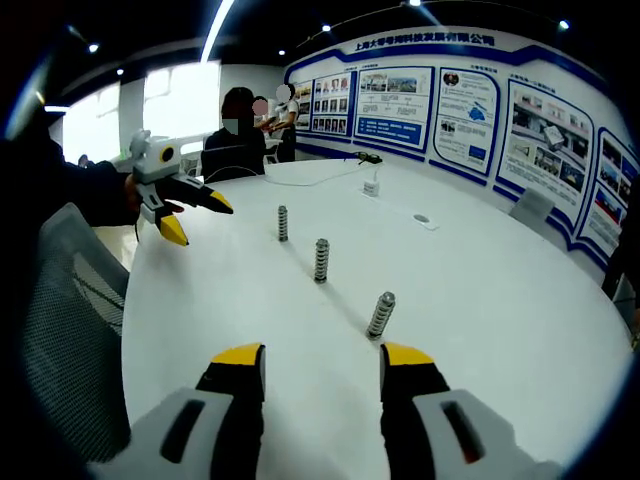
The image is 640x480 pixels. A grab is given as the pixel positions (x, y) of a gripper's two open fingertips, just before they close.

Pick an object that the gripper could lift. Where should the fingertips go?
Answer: [[311, 257], [331, 269]]

